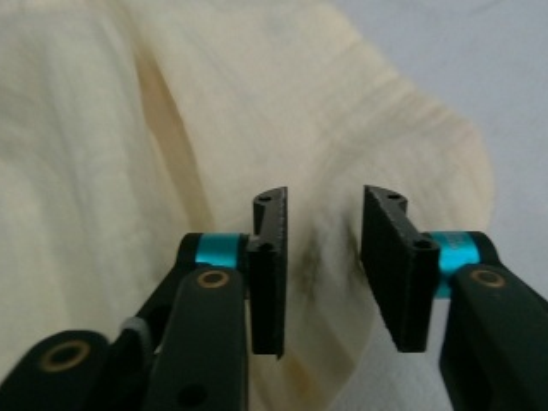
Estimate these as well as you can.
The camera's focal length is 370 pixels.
Q: Which one is closer to the lens, the point at (132, 74) or the point at (384, 228), in this image?
A: The point at (384, 228).
Q: Can you tell how far the point at (202, 201) is from the camera?
A: Around 10.9 cm.
Q: distance from camera to the point at (88, 105)?
A: Around 11.7 cm.
Q: How far is the point at (2, 100) to the point at (132, 74)?
A: Around 4.7 cm.
Q: From where this photo was taken, how far away is the point at (372, 142)?
A: Around 11.4 cm.
Q: Along the viewing direction, how far away is the point at (2, 166)?
A: Around 13.2 cm.
